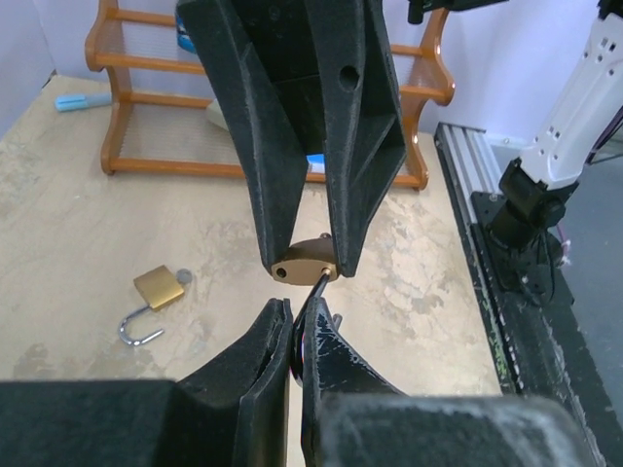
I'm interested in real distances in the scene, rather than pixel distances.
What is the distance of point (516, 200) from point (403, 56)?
1.015ft

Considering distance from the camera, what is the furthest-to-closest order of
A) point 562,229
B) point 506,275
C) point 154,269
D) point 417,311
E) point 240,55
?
1. point 562,229
2. point 506,275
3. point 417,311
4. point 154,269
5. point 240,55

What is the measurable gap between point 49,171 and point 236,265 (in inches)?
12.08

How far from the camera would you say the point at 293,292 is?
53.0 centimetres

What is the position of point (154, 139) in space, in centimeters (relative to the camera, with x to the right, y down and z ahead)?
(-25.0, -15.0, 67.2)

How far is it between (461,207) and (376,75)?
554 mm

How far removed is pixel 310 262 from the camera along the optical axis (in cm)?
17.9

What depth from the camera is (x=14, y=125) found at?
2.131ft

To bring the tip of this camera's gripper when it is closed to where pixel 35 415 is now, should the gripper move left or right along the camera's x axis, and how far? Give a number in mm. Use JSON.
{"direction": "left", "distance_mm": 17}

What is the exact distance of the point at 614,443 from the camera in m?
0.455

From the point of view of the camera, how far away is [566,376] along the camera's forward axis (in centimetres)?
50.2

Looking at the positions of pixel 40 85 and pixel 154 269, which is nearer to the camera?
pixel 154 269

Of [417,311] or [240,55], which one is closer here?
[240,55]

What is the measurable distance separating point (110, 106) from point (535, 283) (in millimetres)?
733

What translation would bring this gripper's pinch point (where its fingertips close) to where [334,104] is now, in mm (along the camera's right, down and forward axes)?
(13, -77, 17)

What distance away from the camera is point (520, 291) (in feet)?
1.906

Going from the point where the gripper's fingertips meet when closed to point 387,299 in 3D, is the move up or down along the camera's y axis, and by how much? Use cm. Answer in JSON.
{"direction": "down", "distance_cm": 6.0}

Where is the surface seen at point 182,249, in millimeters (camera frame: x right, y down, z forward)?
(-167, 21, 547)

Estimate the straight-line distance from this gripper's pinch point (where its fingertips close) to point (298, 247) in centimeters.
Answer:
4.9

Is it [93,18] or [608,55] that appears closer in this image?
[608,55]

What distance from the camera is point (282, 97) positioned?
202 millimetres

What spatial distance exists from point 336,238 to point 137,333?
370mm

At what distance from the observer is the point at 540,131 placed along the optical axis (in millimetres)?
506

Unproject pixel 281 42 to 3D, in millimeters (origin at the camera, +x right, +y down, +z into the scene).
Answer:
(-13, -83, 182)

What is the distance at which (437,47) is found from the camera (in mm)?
644

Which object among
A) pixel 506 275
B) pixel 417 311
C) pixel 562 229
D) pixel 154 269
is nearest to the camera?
pixel 154 269

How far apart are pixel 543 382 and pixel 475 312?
114 millimetres
